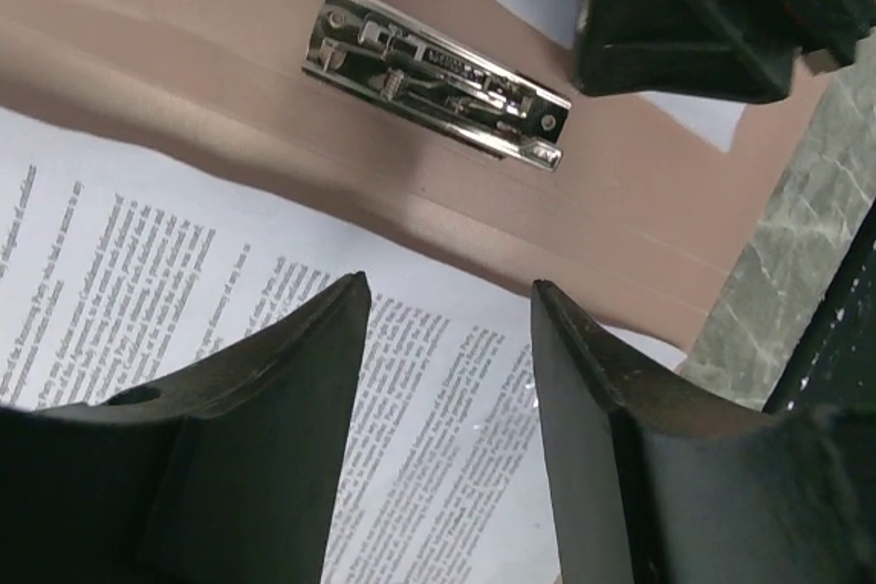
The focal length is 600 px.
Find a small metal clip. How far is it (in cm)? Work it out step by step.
Pixel: (375, 52)
Edges: (316, 24), (557, 135)
Span in pixels = √((557 − 316)² + (135 − 24)²) = 265 px
Actual span ≈ 9.8 cm
Depth = focal length × actual span ÷ span in pixels = 600 × 9.8 ÷ 265 = 22.2 cm
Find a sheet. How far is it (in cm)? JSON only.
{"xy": [130, 263], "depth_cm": 20.9}
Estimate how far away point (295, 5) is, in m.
0.203
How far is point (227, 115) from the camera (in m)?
0.206
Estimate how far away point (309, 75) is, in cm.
20.9
